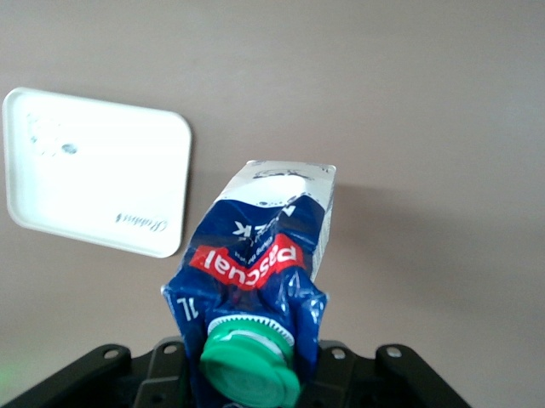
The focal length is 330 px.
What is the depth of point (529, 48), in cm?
38.0
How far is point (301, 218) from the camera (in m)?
0.157
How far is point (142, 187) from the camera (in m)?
0.505
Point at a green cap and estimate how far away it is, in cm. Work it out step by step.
Position in the image: (247, 359)
Opposite edges: (200, 363), (291, 363)
Size in the image = 291 - 200 = 91 px
Real size ≈ 3.1 cm
Depth = focal length * real size / size in the image = 330 * 3.1 / 91 = 11.2 cm
